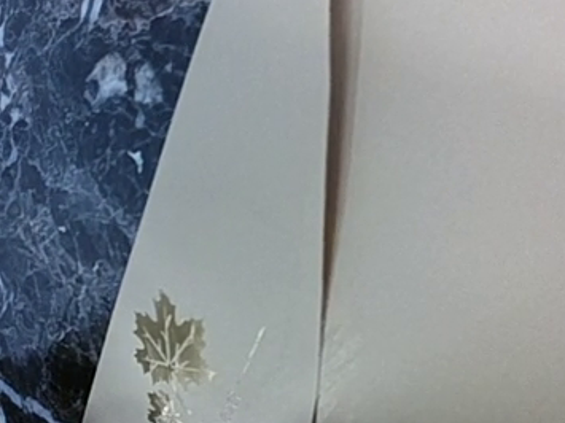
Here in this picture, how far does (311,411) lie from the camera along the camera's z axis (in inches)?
3.55

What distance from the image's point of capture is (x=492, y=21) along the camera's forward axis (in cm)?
7.1

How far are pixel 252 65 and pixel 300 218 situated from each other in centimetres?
2.9

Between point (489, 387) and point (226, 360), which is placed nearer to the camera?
point (489, 387)

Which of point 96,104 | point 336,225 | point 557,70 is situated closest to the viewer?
point 557,70

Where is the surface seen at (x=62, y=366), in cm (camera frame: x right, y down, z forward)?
(-6.1, 4.3, 13.8)

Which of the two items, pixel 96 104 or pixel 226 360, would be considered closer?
pixel 226 360

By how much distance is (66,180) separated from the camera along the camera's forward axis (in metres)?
0.132

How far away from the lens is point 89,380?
0.131m

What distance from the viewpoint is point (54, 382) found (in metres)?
0.142

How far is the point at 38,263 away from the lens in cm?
14.3

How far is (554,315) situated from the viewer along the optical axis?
0.067 m

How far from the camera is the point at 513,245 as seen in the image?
70 mm

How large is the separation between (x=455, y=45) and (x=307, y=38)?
0.026 m

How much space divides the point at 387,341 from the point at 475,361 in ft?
0.047

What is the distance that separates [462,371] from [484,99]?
39 millimetres

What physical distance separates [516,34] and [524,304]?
0.122 feet

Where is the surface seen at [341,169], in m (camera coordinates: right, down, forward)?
(0.009, -0.007, 0.086)

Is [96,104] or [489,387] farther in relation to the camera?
[96,104]

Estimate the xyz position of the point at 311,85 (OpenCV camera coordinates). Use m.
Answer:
(0.005, -0.021, 0.089)

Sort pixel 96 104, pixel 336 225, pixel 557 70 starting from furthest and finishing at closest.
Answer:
pixel 96 104 → pixel 336 225 → pixel 557 70

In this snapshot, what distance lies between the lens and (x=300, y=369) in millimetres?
91

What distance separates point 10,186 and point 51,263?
1.26 inches
